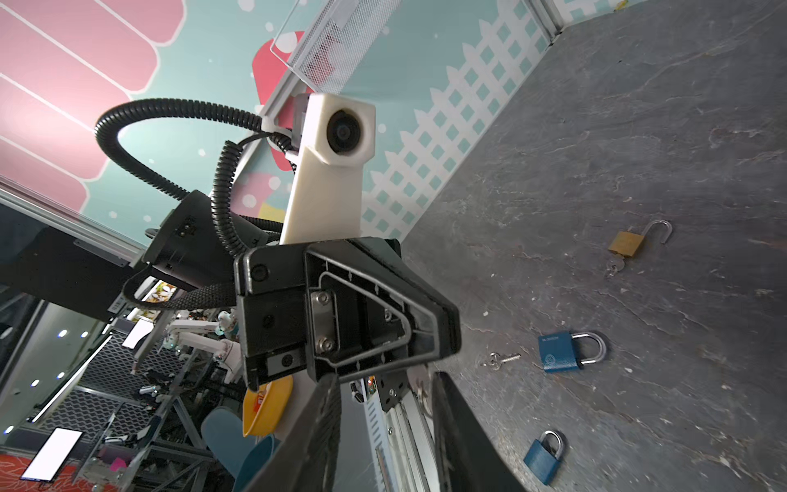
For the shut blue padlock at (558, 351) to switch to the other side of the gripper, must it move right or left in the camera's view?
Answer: Left
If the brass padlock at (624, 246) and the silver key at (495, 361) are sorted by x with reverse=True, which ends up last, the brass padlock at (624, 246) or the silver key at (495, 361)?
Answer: The silver key
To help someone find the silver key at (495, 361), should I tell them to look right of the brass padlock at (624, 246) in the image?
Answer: No
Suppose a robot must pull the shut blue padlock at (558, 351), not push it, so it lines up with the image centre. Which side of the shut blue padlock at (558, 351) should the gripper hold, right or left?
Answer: Left
